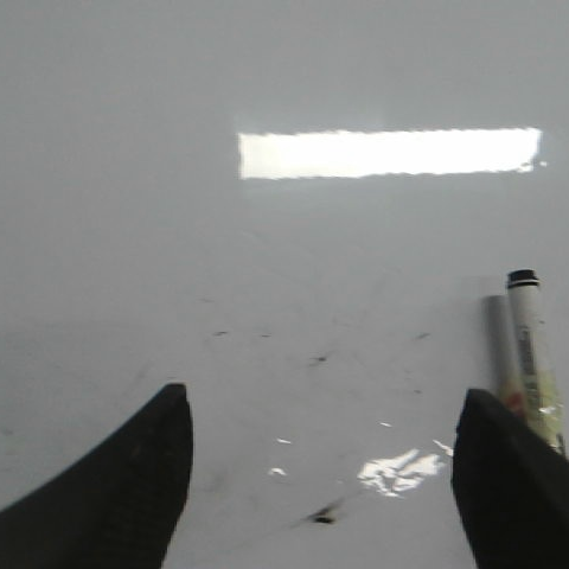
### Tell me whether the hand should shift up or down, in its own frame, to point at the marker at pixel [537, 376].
down

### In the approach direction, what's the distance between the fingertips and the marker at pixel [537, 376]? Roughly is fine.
15 cm

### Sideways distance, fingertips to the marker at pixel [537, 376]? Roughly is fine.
right 10 cm

